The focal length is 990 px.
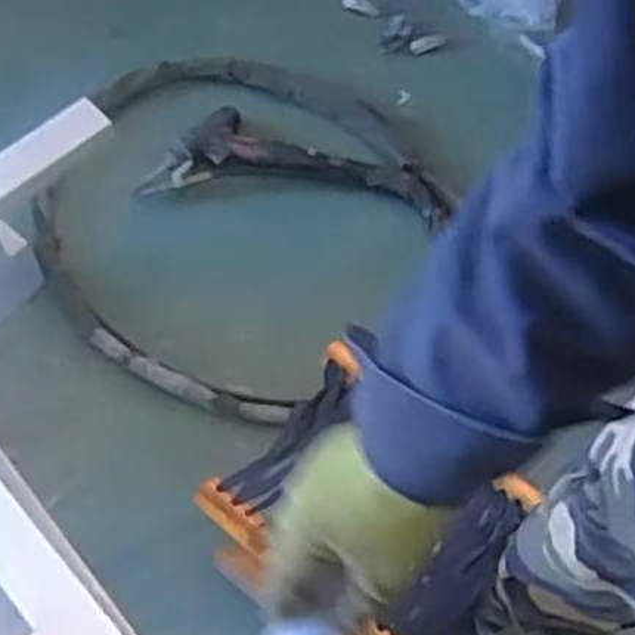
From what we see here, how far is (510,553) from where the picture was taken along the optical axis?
900 mm

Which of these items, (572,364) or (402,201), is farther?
(402,201)

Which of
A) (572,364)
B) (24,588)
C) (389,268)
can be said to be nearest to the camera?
(572,364)

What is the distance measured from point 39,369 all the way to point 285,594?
937 mm

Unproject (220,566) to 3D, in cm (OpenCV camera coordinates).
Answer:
(-12.4, 31.7, 126.0)

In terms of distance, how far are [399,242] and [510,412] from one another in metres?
1.006

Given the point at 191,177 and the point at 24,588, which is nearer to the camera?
the point at 24,588

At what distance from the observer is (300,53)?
1.630 m

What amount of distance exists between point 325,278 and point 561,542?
28.20 inches

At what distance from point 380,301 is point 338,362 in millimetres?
370

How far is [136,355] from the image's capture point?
54.20 inches

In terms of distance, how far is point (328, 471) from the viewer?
0.577m

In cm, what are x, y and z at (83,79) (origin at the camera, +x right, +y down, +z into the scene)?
(-38.5, -39.1, 161.0)

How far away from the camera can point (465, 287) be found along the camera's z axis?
52.4 cm

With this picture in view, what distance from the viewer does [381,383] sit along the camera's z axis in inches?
20.98

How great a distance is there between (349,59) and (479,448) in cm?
121.3

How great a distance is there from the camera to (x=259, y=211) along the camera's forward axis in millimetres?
1499

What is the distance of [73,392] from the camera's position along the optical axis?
1.386 meters

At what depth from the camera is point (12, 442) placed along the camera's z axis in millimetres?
1426

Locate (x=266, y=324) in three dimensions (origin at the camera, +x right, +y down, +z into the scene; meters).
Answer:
(-0.074, 0.009, 1.425)

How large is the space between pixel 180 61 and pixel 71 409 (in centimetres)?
60.4

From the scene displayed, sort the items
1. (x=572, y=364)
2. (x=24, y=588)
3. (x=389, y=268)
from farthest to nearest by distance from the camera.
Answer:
1. (x=389, y=268)
2. (x=24, y=588)
3. (x=572, y=364)
